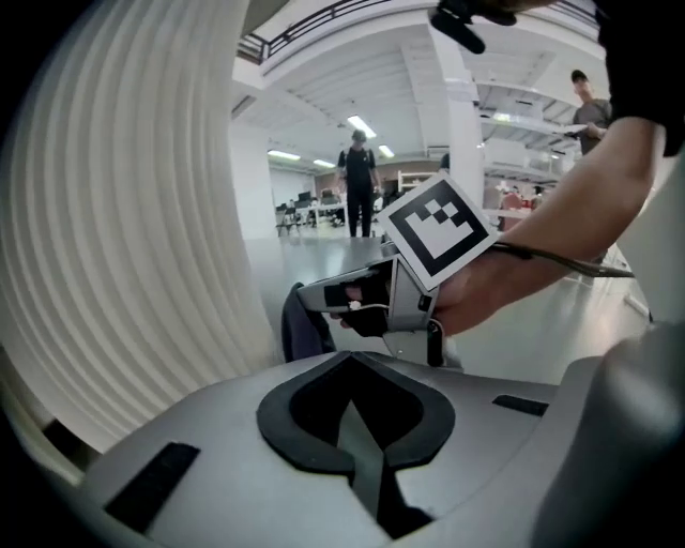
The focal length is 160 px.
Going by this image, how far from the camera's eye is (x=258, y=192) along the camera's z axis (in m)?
3.287

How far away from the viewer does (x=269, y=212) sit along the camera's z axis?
3656 mm
